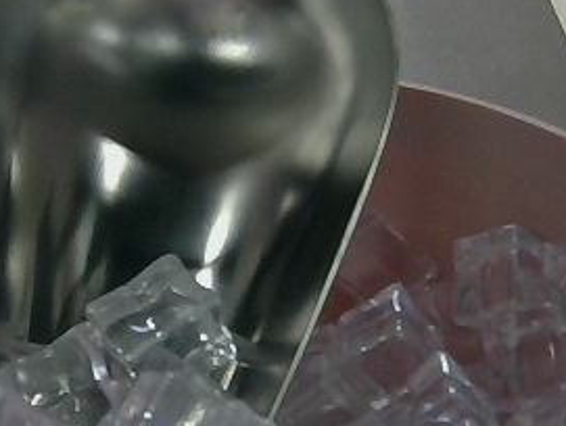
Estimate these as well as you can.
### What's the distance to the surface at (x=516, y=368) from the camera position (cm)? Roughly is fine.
about 24 cm

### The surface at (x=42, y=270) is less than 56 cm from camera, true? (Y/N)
Y

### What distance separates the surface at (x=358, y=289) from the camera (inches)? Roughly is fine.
about 11 in

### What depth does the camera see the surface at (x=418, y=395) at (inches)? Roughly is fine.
about 9 in

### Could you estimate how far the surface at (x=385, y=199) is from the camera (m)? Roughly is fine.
about 0.28 m

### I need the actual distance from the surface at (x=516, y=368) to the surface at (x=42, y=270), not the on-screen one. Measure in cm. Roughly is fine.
about 12 cm

